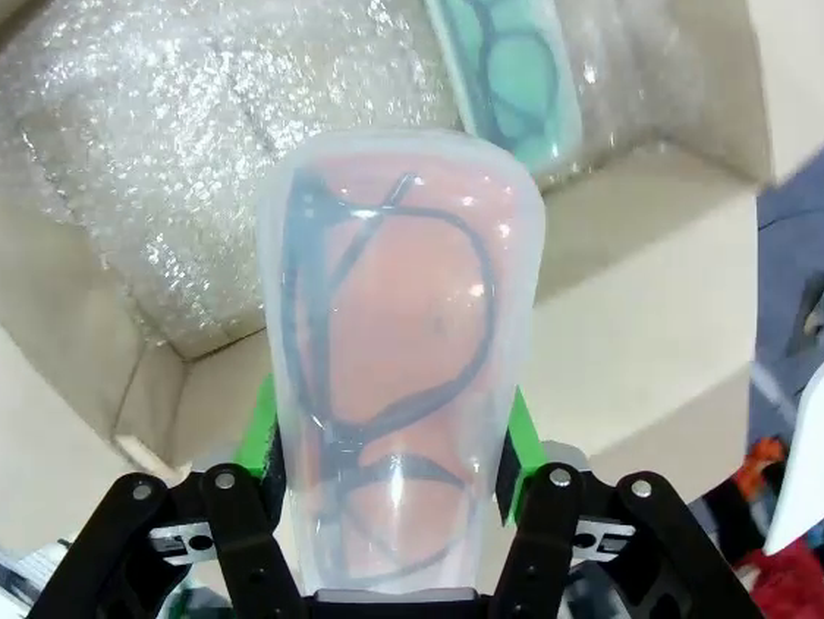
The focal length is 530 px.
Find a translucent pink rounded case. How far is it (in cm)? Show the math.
Pixel: (398, 355)
Endpoints: (273, 363), (519, 363)
Span in the image = 519 - 273 = 246 px
Physical span ≈ 5.7 cm
Depth = focal length * physical span / span in the image = 530 * 5.7 / 246 = 12.3 cm
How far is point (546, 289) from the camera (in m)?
0.246
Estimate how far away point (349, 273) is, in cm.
11.2
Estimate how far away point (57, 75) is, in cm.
22.7
